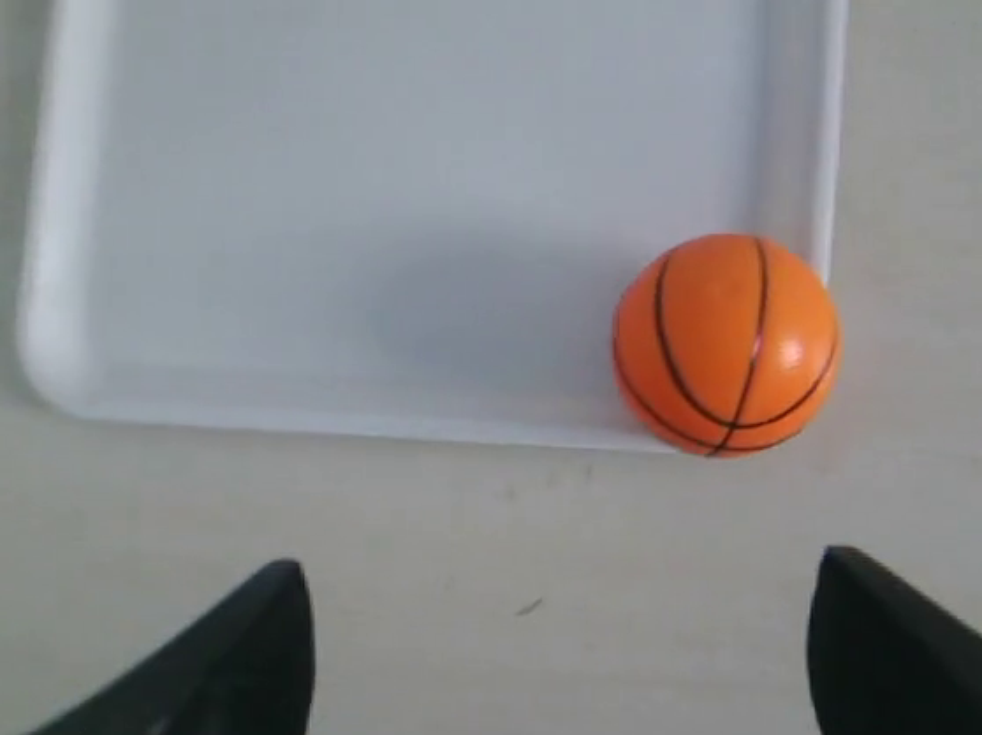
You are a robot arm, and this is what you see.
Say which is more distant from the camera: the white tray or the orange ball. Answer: The white tray
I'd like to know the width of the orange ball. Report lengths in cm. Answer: 5.6cm
